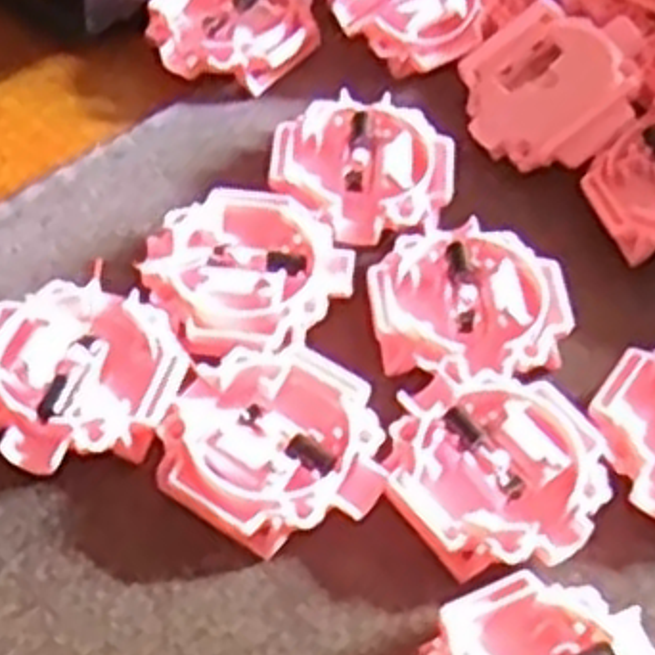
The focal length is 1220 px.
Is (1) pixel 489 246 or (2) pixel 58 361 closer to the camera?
(2) pixel 58 361

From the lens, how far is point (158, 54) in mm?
396

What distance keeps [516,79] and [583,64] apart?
0.021 meters

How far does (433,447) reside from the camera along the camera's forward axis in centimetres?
30.0

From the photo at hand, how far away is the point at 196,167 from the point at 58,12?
0.075 m

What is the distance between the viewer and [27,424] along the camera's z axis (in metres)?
0.297

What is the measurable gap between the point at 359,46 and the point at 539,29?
59mm

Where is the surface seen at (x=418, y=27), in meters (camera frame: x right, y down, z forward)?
(0.029, -0.095, 0.394)

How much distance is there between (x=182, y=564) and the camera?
11.36 inches

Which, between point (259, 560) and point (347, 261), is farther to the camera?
point (347, 261)

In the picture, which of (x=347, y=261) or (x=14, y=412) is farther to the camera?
(x=347, y=261)

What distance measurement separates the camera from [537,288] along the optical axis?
13.03 inches

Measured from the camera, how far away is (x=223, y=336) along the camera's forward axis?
31.8 centimetres

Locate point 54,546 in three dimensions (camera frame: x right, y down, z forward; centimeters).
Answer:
(-6.5, 5.3, 29.1)

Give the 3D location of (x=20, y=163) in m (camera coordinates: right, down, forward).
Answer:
(-0.095, -0.050, 0.379)

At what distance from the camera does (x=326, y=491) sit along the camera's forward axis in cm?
28.9

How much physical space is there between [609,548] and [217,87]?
0.192m

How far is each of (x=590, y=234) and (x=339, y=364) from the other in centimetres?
9.4

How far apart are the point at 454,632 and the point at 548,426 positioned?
6.0cm

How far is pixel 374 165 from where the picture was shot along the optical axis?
360 mm

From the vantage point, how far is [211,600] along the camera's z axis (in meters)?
0.284
